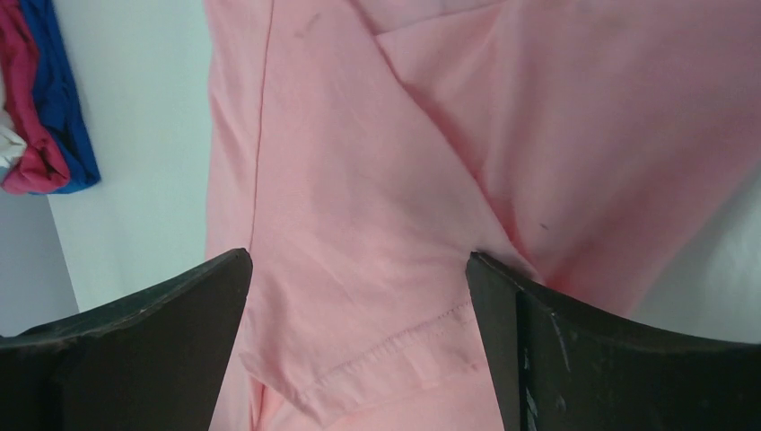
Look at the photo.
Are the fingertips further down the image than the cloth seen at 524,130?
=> Yes.
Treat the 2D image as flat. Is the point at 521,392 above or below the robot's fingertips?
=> In the 2D image, the point at 521,392 is below the robot's fingertips.
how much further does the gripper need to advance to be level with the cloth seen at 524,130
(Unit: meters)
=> Something like 0.022 m.
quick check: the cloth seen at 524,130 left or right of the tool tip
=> Right!
